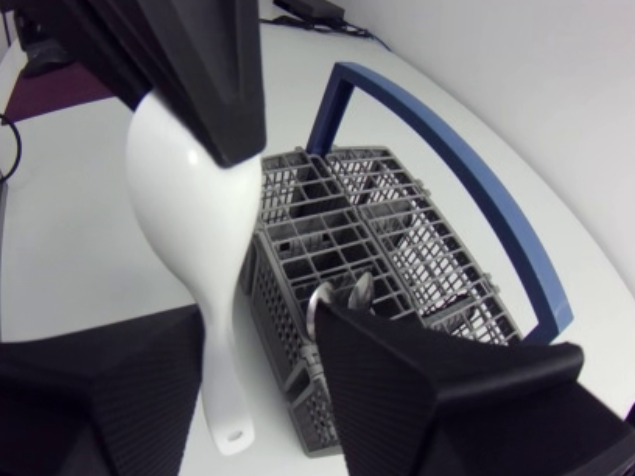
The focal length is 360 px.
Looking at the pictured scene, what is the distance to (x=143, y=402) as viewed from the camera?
2.65 inches

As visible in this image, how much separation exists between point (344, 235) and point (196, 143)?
0.641 feet

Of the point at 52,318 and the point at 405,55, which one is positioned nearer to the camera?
the point at 52,318

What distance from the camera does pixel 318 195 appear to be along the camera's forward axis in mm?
267

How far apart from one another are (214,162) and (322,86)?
24.69 inches

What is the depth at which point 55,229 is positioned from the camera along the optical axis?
312mm

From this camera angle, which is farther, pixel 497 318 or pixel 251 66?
pixel 497 318

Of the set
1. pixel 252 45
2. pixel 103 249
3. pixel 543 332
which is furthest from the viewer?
pixel 103 249

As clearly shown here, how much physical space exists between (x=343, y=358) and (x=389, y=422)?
3.2 cm

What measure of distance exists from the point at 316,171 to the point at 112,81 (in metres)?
0.224

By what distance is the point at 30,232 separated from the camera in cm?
30.0

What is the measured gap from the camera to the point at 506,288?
1.342 ft

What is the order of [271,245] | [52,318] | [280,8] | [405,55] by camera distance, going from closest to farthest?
1. [271,245]
2. [52,318]
3. [405,55]
4. [280,8]

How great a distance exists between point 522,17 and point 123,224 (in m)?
0.785

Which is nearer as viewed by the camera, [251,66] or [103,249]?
[251,66]

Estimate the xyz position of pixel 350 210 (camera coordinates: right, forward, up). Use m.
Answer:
(0.024, 0.254, 0.019)

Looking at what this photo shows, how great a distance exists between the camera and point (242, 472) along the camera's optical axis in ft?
0.747

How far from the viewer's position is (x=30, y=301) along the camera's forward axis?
257mm

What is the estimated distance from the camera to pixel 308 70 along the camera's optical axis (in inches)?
26.00

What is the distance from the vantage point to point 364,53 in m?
0.799

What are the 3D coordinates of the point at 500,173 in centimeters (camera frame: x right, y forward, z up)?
(33.8, 58.0, 11.1)

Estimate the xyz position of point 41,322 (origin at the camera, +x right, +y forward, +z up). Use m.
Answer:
(-0.253, 0.249, -0.085)

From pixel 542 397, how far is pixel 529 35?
0.753m
